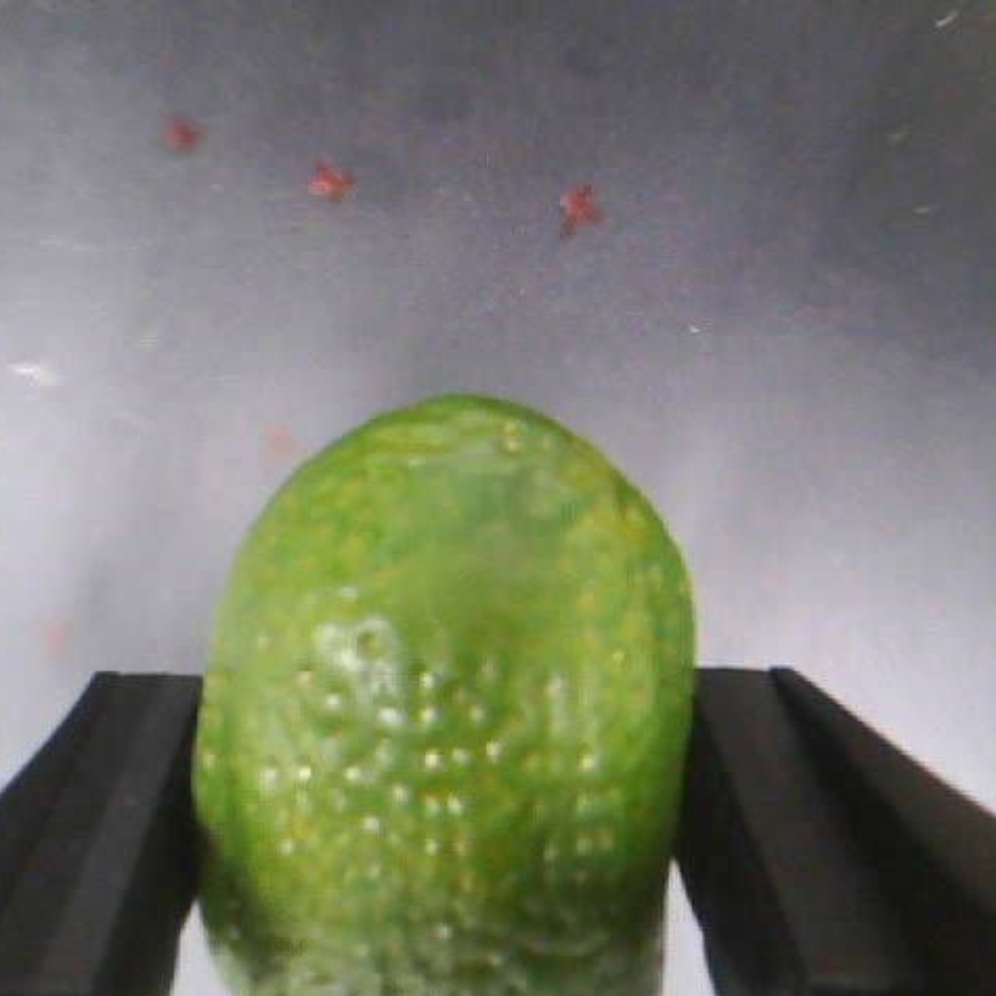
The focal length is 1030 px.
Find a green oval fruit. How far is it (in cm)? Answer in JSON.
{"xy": [449, 682], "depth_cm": 8.9}
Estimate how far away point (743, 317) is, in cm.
28.8
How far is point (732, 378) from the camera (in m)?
0.29
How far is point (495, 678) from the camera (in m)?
0.09
